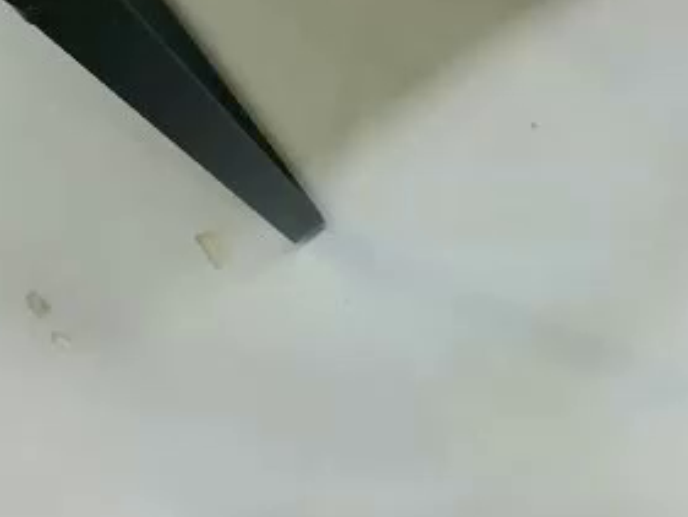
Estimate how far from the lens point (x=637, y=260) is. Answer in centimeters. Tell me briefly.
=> Depth: 23.4 cm.
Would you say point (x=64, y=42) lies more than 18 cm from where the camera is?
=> nope
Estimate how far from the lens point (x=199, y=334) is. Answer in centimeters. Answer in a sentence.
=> It's 25.3 cm away.
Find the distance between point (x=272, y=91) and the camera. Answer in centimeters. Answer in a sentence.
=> That's 26.3 cm.
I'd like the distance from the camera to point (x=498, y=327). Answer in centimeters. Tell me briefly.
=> 23.8 cm.
